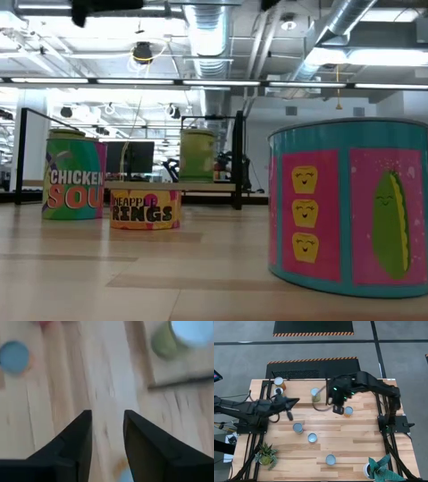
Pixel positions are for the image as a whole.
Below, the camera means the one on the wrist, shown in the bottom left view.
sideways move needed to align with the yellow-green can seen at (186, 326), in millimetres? Maybe 120 millimetres right.
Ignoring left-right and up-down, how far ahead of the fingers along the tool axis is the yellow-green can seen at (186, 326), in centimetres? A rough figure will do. About 19 centimetres, forward only.
